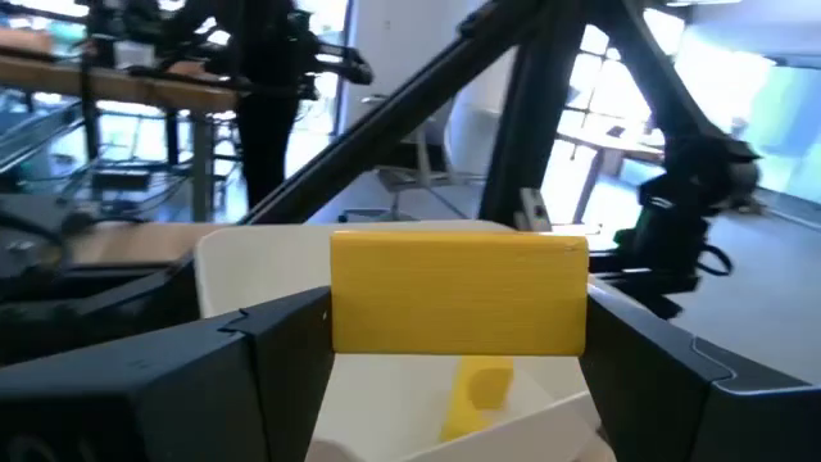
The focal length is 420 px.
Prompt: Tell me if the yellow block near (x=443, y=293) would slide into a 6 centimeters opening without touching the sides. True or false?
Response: true

